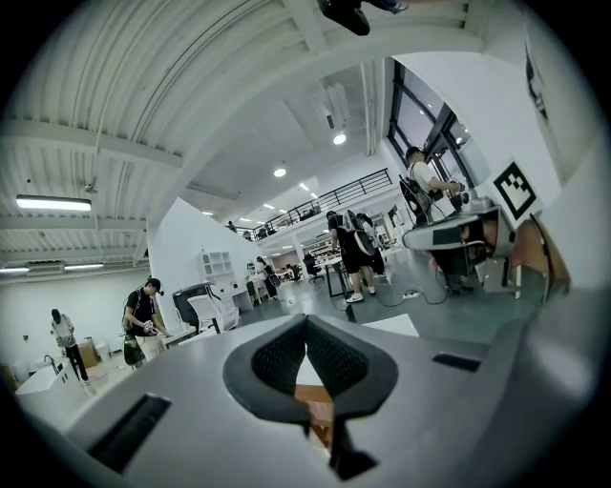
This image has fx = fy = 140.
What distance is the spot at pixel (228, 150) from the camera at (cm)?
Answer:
484.4 centimeters from the camera.
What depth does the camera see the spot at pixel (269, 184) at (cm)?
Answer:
781.6 centimeters, roughly.
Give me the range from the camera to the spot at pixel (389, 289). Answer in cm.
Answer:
I'd say 232.5 centimeters.
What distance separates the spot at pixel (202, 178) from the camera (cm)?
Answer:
575.7 centimeters, roughly.
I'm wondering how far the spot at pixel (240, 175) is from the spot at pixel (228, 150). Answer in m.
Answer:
I'd say 1.782 meters.
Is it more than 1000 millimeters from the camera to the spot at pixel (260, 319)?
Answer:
Yes
